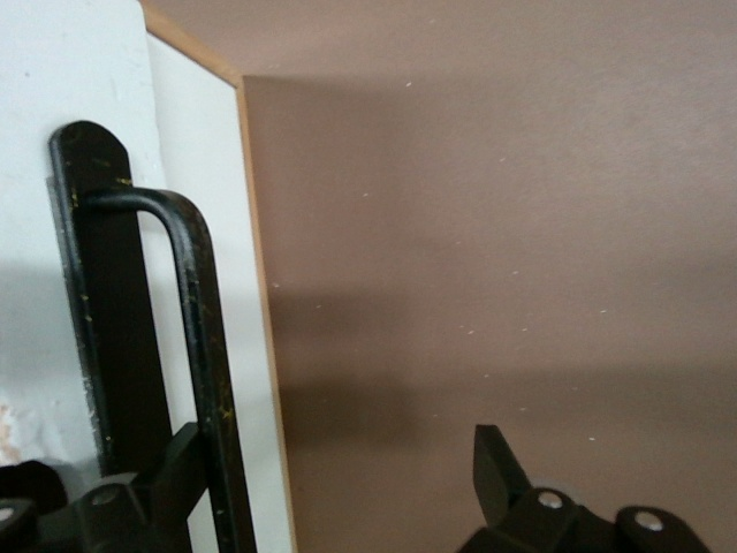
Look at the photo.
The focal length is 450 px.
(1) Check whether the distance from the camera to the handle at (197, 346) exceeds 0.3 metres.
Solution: no
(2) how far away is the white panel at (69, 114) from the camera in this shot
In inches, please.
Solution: 5.4 inches
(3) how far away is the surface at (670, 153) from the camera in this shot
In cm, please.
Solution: 24.7 centimetres
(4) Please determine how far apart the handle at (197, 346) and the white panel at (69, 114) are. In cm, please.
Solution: 8.4 centimetres
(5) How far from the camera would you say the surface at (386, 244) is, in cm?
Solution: 28.2 centimetres
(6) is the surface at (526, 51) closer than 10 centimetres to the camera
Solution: no
